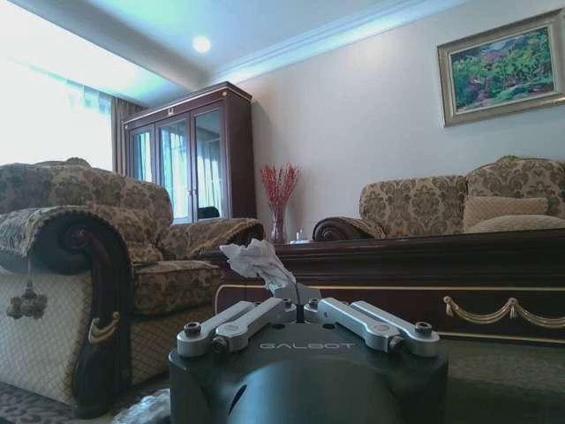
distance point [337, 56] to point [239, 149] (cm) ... 125.6
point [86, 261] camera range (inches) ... 43.7
